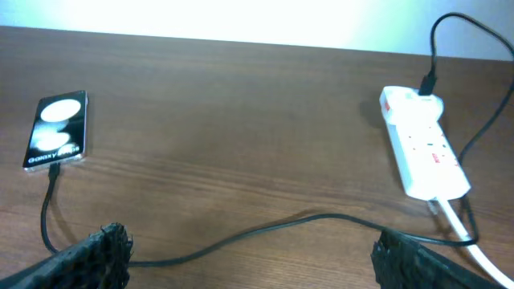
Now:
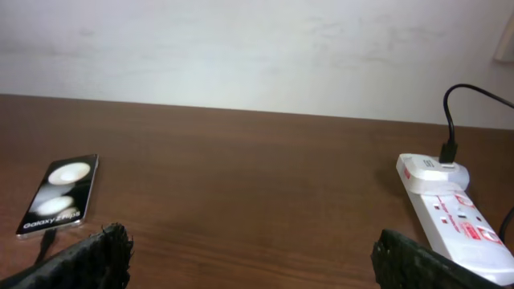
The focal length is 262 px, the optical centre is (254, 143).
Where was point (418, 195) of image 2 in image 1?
[395, 126]
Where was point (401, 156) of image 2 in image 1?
[384, 89]
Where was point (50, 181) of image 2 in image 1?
[43, 118]
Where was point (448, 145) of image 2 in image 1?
[428, 78]
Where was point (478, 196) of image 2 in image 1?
[448, 125]
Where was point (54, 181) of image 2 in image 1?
[47, 118]
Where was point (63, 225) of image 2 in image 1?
[65, 159]
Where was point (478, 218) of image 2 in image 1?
[443, 146]
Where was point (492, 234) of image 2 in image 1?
[453, 158]
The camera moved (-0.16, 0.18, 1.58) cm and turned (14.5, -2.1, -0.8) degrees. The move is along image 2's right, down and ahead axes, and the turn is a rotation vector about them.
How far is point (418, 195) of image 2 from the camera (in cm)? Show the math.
Match in image 1: (395, 126)
Lens distortion: small
With the camera's turn undone = (395, 126) rotated by (-14.5, 2.1, 0.8) degrees = (410, 195)
Shift in x = 410 - 418 = -8 px, too small to triangulate
Depth by eye ≈ 32.9 cm
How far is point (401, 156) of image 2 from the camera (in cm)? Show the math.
Match in image 1: (384, 89)
Lens distortion: small
With the camera's turn undone = (384, 89) rotated by (-14.5, 2.1, 0.8) degrees = (394, 158)
Shift in x = 394 - 401 = -7 px, too small to triangulate
Depth by eye ≈ 37.7 cm
